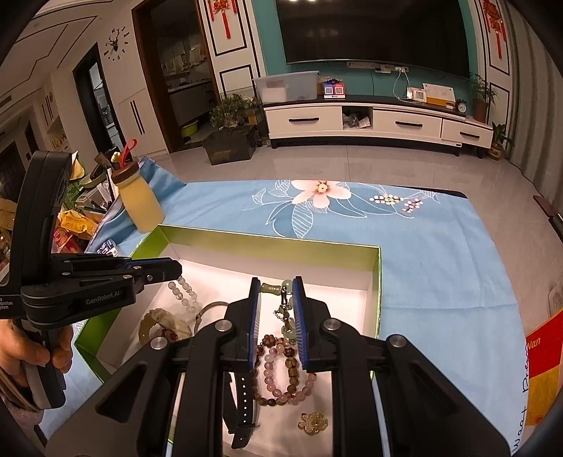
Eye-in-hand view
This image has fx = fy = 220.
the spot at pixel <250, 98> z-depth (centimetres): 168.5
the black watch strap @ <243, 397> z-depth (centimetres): 14.2
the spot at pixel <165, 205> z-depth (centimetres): 45.3
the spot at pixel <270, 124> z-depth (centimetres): 160.8
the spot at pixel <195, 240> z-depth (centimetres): 25.9
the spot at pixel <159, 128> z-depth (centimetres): 213.8
